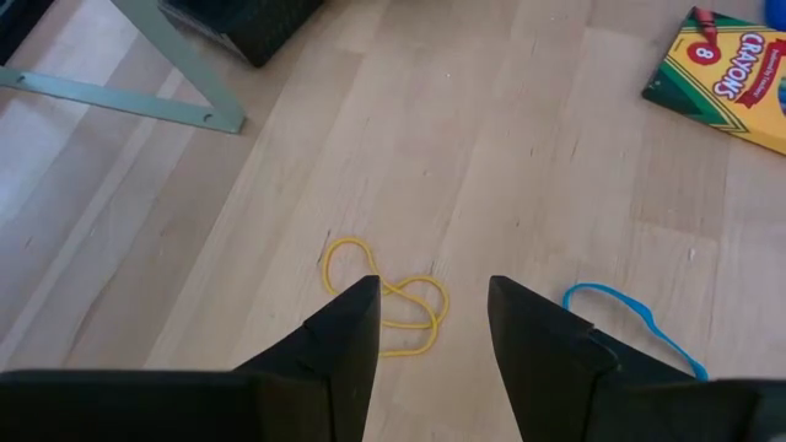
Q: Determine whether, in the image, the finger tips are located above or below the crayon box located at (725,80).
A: below
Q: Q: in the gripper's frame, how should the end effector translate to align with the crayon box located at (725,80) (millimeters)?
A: 181 mm to the right; 56 mm up
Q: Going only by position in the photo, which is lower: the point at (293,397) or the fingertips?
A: the point at (293,397)
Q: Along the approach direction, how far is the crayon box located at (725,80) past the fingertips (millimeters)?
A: 149 mm
